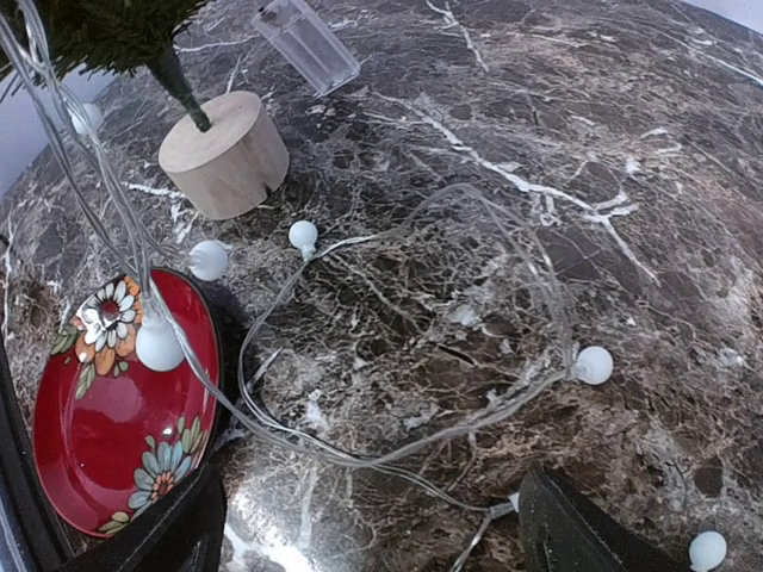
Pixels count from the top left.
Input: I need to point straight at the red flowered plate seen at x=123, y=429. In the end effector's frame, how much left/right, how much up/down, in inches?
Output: left: 5.3 in / down: 2.5 in
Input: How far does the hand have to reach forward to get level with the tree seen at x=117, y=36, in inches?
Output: ~4.7 in
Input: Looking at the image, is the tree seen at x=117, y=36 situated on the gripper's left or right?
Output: left
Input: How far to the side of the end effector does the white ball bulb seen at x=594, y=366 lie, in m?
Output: right: 0.093 m
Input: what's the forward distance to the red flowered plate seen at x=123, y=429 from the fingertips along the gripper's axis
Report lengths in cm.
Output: ~7.1 cm
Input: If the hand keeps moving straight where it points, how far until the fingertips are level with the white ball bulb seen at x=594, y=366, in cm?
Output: ~6.0 cm
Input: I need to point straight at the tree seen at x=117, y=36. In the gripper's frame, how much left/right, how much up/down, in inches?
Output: left: 4.8 in / up: 5.3 in
